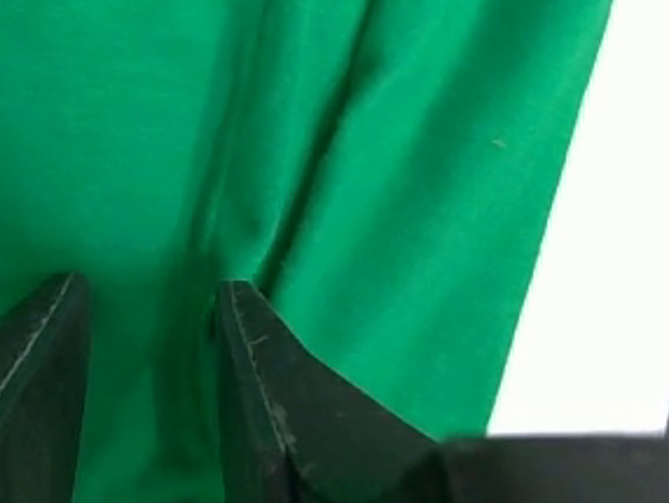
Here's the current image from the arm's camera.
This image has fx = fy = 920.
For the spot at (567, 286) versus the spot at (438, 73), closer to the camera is the spot at (438, 73).
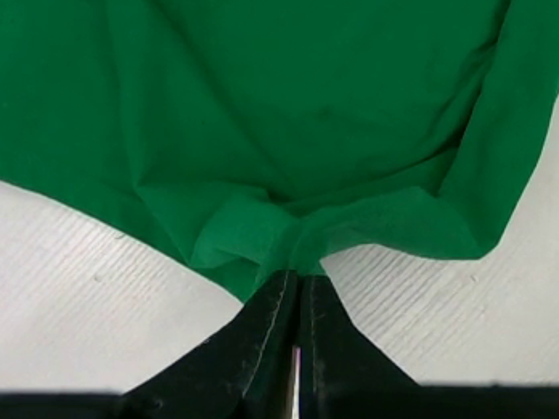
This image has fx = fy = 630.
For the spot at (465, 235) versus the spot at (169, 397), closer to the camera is the spot at (169, 397).
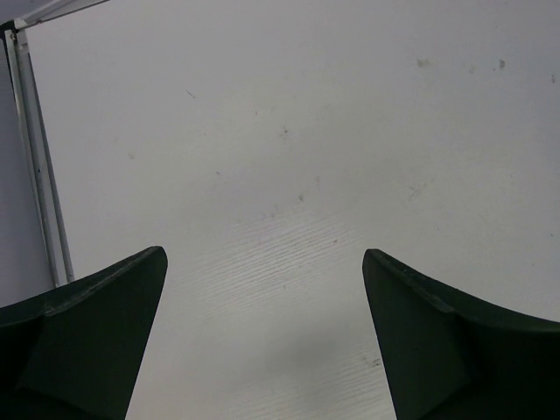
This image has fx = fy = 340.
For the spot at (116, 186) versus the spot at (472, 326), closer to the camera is the spot at (472, 326).
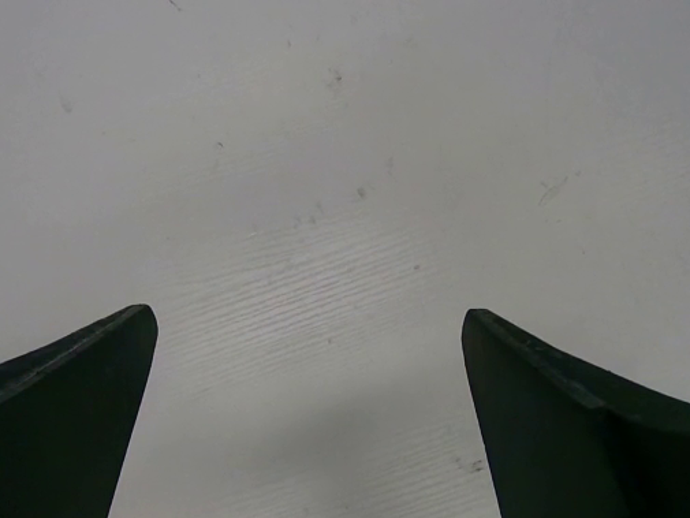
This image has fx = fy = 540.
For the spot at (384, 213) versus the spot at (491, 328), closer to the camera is the spot at (491, 328).
